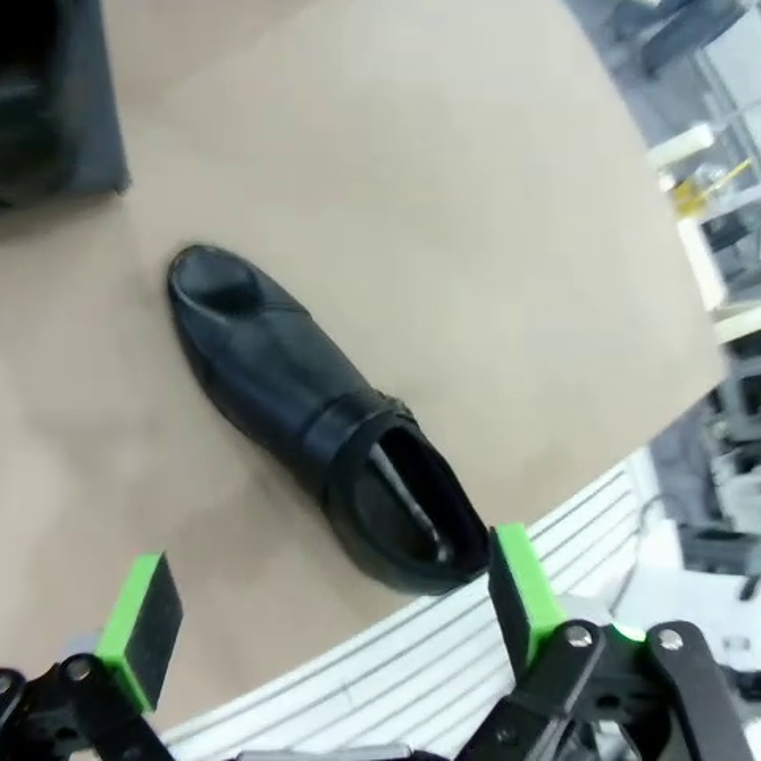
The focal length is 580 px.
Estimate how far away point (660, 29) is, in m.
2.384
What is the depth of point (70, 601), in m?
0.311
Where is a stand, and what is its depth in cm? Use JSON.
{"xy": [51, 113], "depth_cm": 20.9}
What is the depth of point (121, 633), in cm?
10.8
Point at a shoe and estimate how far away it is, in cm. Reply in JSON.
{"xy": [321, 428], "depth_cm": 31.3}
